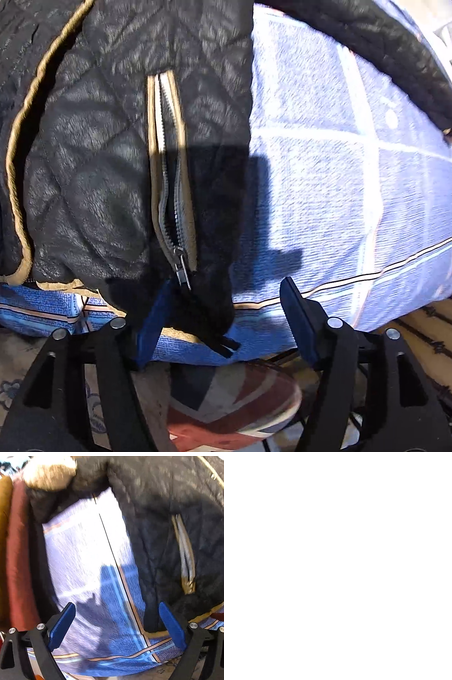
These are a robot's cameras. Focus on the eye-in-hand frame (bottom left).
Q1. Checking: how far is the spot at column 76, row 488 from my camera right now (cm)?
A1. Approx. 17.5 cm

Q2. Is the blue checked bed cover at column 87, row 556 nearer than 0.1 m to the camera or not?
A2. Nope

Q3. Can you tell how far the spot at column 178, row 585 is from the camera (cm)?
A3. Approx. 14.0 cm

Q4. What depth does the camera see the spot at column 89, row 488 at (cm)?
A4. Approx. 17.9 cm

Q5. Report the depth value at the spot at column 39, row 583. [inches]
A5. Approx. 8.3 in

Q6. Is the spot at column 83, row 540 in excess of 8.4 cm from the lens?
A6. Yep

